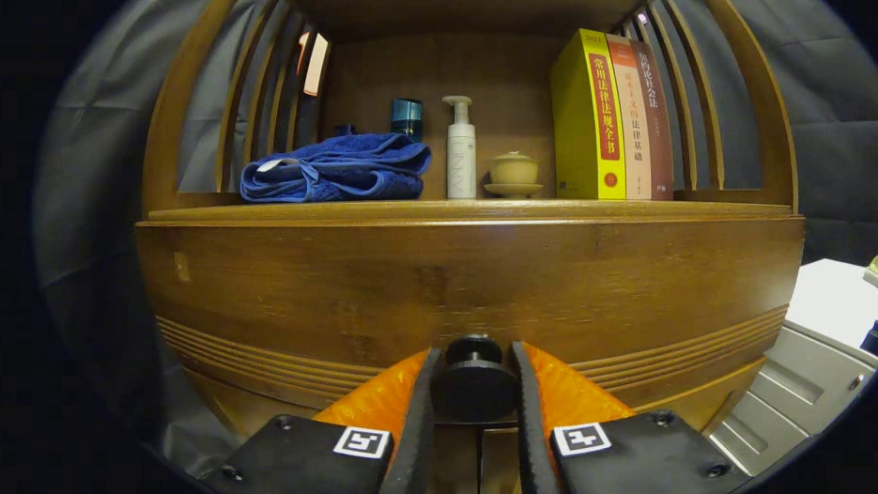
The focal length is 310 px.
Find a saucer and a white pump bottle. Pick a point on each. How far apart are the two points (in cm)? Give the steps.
Saucer: pixel (516, 191), depth: about 50.2 cm
White pump bottle: pixel (461, 131), depth: about 50.8 cm
Gap across the image: about 15.2 cm
Depth gap = 50.8 - 50.2 = 0.6 cm
Distance = sqrt(gap across the image^2 + depth gap^2) = sqrt(15.2^2 + 0.6^2) = 15.2 cm
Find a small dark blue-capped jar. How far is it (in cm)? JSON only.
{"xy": [407, 108], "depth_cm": 49.2}
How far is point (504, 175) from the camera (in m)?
0.50
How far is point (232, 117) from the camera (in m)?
0.27
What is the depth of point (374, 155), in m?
0.30
